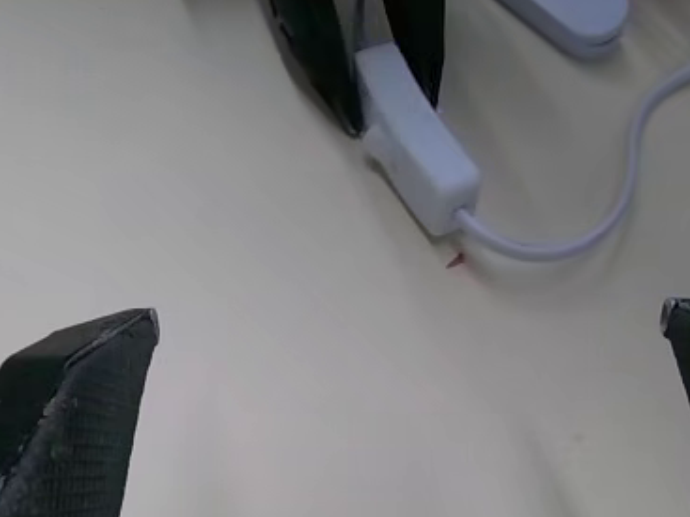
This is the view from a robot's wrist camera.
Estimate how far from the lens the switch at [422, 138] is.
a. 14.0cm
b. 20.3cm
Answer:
b. 20.3cm
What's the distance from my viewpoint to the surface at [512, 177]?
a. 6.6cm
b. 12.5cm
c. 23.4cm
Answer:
c. 23.4cm
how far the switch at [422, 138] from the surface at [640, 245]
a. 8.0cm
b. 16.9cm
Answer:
a. 8.0cm
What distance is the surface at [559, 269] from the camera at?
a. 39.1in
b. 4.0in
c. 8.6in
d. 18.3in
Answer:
c. 8.6in
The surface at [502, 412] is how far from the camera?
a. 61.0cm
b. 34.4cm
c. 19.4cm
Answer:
c. 19.4cm
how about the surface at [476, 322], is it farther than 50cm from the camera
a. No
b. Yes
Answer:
a. No
